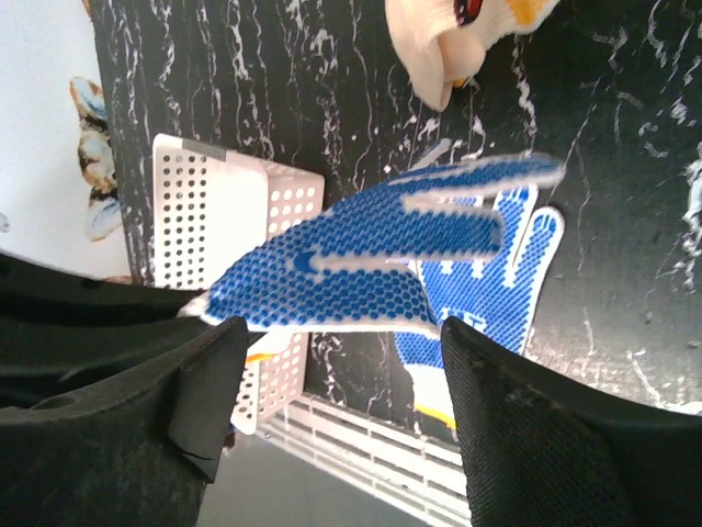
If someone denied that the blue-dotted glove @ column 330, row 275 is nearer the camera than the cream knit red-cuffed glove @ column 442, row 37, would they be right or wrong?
wrong
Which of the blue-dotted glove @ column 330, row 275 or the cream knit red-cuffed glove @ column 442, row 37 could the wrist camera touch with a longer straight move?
the cream knit red-cuffed glove
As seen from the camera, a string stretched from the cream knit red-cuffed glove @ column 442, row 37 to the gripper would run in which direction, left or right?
left
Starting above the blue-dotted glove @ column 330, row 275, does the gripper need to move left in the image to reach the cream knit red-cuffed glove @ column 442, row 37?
no
